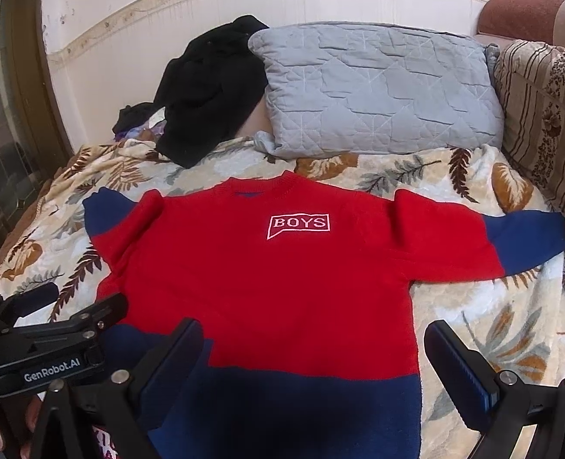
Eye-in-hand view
Of the point at x=153, y=364 and the point at x=301, y=118, the more remote from the camera is the point at x=301, y=118.
Of the point at x=257, y=47 and the point at x=109, y=147, the more remote from the camera is the point at x=109, y=147.
Of the point at x=206, y=82 and the point at x=394, y=456, the more remote from the camera is the point at x=206, y=82.
In this image, the depth of the point at x=427, y=303 is roughly twenty-five centimetres.
